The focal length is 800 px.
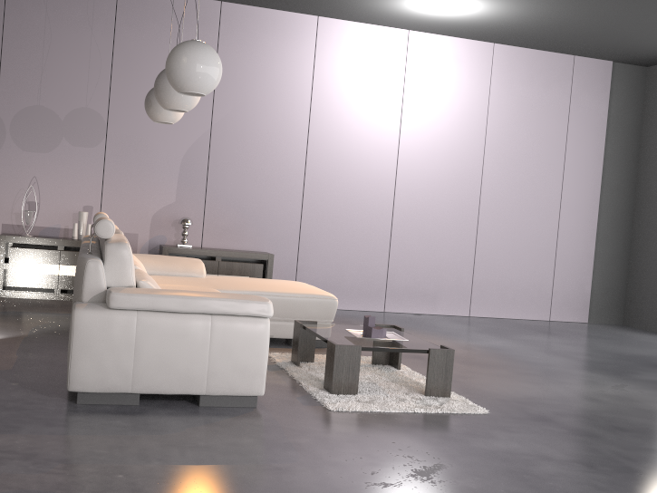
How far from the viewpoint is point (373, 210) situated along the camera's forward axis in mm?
8486

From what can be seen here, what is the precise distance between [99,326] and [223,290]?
2.01 metres

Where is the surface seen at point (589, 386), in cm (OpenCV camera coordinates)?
(171, 92, 531)

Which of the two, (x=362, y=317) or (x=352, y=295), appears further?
(x=352, y=295)

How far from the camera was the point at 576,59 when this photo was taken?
9063 millimetres

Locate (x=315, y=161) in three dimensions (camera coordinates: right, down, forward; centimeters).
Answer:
(-13, -87, 827)

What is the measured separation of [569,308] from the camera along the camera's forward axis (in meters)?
9.22

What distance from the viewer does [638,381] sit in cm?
565

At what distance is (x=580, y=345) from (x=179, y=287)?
3.84 meters

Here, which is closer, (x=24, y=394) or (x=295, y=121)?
(x=24, y=394)

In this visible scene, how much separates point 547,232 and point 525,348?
2.63 metres

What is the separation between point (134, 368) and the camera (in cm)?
371

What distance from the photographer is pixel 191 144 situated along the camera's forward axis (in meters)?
7.91

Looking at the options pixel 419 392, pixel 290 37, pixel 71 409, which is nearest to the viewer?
pixel 71 409

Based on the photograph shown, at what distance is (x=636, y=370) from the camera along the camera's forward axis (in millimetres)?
6169

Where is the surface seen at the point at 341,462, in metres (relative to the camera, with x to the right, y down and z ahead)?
(0.05, 0.85, 3.17)

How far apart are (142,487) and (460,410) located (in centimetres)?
201

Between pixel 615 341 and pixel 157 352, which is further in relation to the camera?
pixel 615 341

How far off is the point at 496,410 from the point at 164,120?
321cm

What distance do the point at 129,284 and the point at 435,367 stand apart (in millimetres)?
1733

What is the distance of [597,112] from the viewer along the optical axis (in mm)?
9184

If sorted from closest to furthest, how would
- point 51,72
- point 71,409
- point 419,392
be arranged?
point 71,409 → point 419,392 → point 51,72

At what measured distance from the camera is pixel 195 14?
7.84 meters
